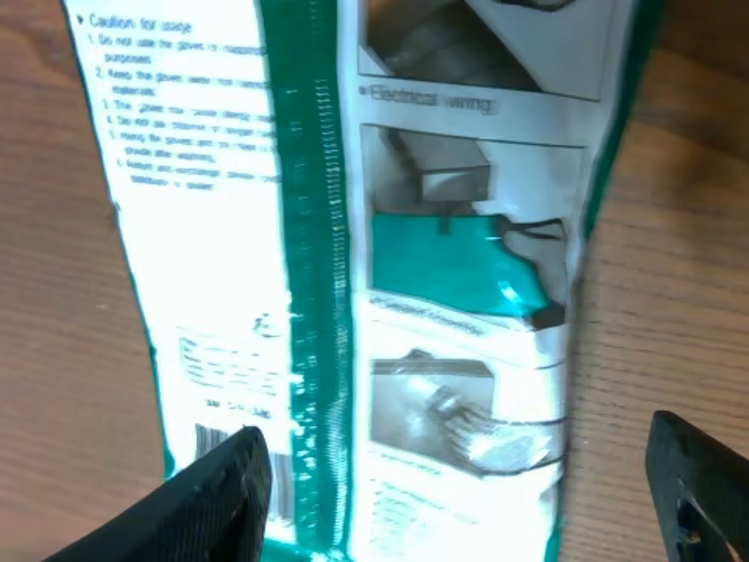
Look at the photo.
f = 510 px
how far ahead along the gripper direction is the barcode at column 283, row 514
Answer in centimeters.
6.1cm

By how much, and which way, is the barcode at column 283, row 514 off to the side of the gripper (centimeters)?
6.1cm to the left

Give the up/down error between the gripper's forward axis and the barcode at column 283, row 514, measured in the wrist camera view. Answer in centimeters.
8.6cm down

